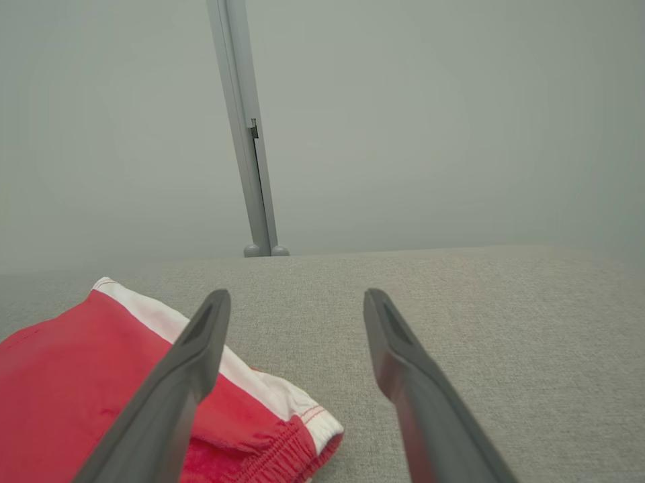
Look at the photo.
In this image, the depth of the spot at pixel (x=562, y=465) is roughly eighteen centimetres.
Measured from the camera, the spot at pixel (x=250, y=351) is twenty-six centimetres away.
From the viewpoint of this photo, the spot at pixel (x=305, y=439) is fifteen centimetres away.
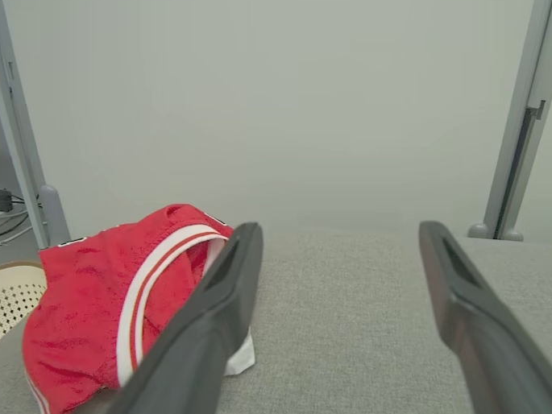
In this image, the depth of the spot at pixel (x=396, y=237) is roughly forty-nine centimetres.
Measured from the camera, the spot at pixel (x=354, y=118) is seventy-five centimetres away.
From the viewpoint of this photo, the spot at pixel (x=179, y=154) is eighty-eight centimetres away.
